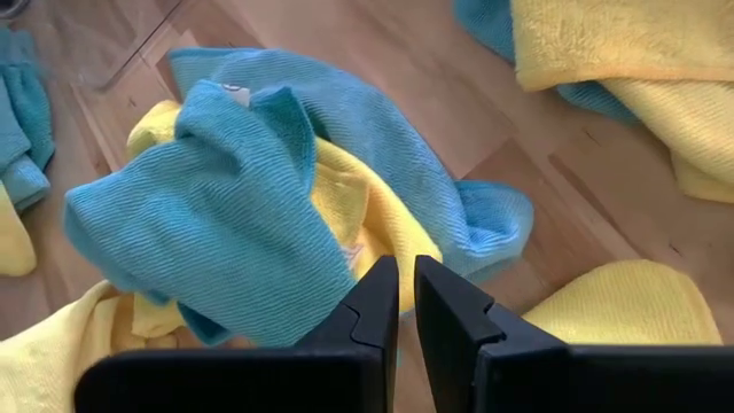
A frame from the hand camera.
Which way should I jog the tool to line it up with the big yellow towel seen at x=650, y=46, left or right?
right

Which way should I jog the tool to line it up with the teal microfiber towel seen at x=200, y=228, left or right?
left

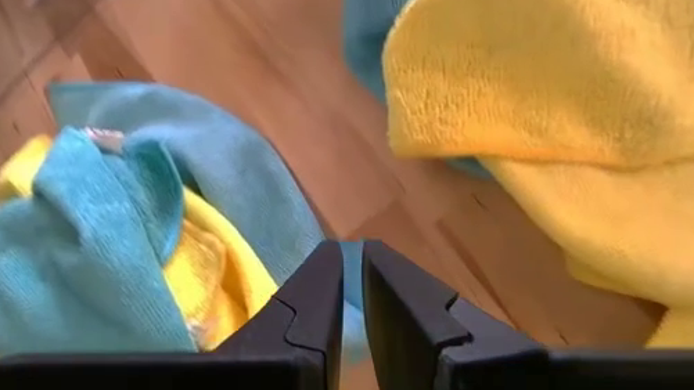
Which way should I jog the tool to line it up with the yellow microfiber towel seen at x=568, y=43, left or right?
right

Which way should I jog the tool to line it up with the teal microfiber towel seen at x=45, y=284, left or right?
left

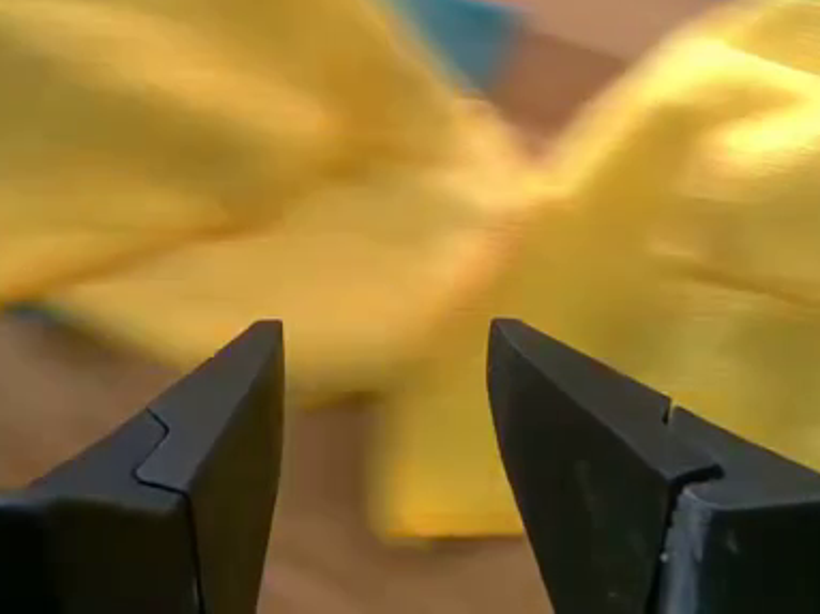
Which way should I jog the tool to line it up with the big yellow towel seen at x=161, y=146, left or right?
left

